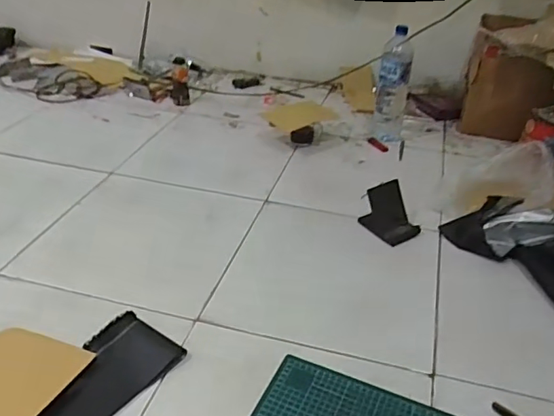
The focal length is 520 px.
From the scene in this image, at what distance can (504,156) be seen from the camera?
1.20 metres

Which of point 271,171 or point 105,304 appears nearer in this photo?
point 105,304

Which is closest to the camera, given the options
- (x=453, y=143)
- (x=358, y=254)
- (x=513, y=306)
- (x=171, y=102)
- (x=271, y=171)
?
(x=513, y=306)

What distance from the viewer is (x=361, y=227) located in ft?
3.74

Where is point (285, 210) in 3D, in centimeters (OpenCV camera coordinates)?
(2.0, 0.5, 118.7)

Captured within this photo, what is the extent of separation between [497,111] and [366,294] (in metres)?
0.73

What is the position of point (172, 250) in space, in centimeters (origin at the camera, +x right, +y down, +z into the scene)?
(-23.2, 9.5, 117.1)

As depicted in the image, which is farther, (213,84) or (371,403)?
(213,84)

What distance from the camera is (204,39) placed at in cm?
196.6

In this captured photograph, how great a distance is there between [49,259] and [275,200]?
1.659ft

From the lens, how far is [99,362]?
79.7 cm

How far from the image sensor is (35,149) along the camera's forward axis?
1.42 metres

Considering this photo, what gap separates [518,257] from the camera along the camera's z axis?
3.493 feet

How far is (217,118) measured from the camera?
63.81 inches

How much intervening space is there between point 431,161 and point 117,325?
95.9 centimetres

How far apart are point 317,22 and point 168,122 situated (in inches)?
25.91

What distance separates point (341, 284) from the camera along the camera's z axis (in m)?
1.12

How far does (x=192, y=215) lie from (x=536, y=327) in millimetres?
732

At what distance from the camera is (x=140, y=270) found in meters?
1.16

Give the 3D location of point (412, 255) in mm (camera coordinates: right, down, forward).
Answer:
(282, 98, 1077)

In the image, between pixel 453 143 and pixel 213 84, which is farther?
pixel 213 84

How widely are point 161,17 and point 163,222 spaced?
3.617 ft

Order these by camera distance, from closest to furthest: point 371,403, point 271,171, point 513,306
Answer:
1. point 371,403
2. point 513,306
3. point 271,171
